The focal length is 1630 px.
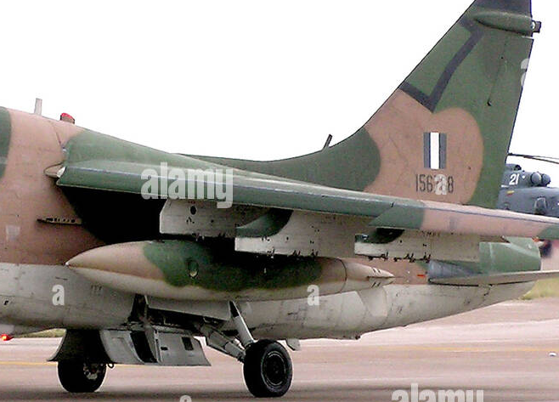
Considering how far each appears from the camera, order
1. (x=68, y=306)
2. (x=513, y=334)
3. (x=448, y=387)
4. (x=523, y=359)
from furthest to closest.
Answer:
(x=513, y=334)
(x=523, y=359)
(x=448, y=387)
(x=68, y=306)

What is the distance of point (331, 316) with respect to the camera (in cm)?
2212

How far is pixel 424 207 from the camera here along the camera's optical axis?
19803 millimetres

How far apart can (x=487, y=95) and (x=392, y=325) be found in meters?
3.79

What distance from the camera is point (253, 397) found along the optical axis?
21.3 m

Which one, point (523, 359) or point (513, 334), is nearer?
point (523, 359)

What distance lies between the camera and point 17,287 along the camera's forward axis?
19263 millimetres

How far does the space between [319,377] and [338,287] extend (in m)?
5.17

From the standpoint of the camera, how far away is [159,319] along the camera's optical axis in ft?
67.9

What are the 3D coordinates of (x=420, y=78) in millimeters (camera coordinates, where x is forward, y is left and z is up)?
(23666, -2030, 1758)

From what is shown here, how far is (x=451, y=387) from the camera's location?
23201mm

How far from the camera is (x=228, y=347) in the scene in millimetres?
21205

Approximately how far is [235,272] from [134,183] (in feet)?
6.31

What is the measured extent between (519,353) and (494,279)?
9.48 m

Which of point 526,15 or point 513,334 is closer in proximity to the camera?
point 526,15

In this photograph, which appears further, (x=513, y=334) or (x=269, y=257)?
(x=513, y=334)

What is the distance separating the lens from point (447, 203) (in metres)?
23.7

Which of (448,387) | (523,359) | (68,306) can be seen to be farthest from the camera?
(523,359)

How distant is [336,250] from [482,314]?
26.2m

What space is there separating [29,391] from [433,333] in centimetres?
1966

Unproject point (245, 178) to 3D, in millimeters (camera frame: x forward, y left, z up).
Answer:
(20844, 428, 293)

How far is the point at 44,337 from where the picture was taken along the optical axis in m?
39.3

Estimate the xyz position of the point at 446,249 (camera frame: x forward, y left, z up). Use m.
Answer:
(21.15, -2.14, -0.62)
